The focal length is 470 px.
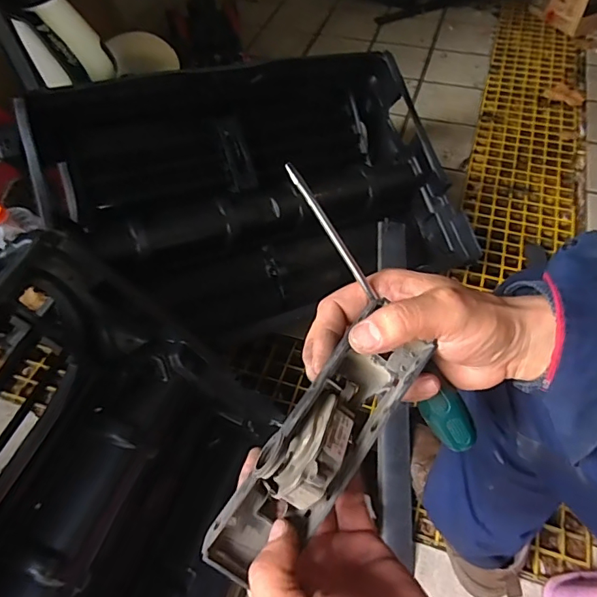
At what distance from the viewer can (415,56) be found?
1665 mm

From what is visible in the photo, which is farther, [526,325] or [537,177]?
[537,177]

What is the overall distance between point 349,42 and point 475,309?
177.6cm

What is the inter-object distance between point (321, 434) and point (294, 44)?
2.01m

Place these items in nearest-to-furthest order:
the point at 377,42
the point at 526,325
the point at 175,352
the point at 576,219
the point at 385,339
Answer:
1. the point at 385,339
2. the point at 526,325
3. the point at 175,352
4. the point at 576,219
5. the point at 377,42

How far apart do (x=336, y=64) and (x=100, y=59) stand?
52.0 centimetres

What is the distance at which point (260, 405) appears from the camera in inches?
33.40

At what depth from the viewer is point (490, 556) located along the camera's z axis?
0.61 metres

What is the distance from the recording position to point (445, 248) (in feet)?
3.44

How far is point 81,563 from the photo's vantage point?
0.59 meters

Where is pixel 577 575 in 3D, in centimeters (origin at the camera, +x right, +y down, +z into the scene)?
(43.1, 42.7, 73.7)

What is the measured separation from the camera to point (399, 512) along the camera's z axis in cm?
78.0

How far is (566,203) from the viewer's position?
47.24 inches

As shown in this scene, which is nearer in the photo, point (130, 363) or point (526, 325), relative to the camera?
point (526, 325)

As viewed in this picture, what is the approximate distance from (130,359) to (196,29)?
114.1 centimetres

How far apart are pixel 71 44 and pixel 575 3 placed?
63.21 inches

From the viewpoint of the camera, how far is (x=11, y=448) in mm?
930

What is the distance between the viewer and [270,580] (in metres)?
0.25

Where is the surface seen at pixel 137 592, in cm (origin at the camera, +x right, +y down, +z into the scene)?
(-23.5, 43.1, 71.7)

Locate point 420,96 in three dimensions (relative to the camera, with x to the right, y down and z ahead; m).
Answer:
(0.403, -0.662, 1.529)

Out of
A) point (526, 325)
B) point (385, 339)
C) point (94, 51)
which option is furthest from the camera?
point (94, 51)

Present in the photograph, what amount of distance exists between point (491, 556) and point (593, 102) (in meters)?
1.41

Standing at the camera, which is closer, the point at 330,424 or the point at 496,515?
the point at 330,424
